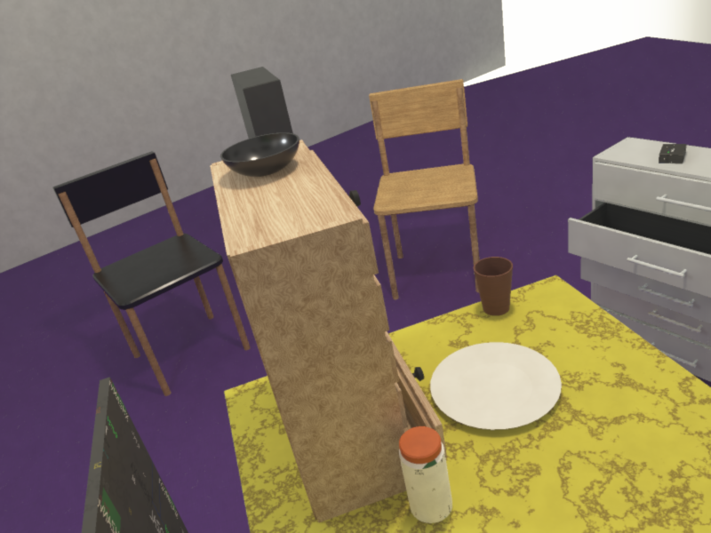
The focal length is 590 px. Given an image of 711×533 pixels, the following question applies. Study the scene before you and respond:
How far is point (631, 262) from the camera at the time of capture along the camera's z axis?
1.793 metres

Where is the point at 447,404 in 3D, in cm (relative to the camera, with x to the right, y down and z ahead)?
(16.7, 25.1, 106.7)

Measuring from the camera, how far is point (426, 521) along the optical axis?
873 millimetres

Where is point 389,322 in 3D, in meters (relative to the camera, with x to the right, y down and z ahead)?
(0.149, 0.246, 2.564)

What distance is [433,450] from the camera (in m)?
0.815

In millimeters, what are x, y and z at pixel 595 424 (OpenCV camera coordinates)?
(401, 264, 983)

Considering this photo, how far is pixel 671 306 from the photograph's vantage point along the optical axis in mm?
1834

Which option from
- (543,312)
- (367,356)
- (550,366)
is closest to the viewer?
(367,356)

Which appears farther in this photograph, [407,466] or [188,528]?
[188,528]

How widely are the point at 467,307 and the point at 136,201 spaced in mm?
1693

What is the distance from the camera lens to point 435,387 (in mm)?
1109

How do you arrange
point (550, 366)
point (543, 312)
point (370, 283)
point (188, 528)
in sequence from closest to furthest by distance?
point (370, 283) → point (550, 366) → point (543, 312) → point (188, 528)

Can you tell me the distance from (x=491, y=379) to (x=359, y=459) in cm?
35.3

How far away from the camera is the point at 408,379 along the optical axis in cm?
102.8

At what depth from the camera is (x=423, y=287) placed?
9.057 ft

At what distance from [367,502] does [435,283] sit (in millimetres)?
1899

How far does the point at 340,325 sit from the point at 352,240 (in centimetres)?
12.1

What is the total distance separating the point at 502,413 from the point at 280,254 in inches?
21.87

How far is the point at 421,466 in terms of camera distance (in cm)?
81.7

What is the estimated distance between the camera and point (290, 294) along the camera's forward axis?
726mm

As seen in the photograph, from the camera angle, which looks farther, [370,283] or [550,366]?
[550,366]

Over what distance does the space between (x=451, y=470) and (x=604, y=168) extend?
4.297 ft

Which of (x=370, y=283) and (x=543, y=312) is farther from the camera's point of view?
(x=543, y=312)
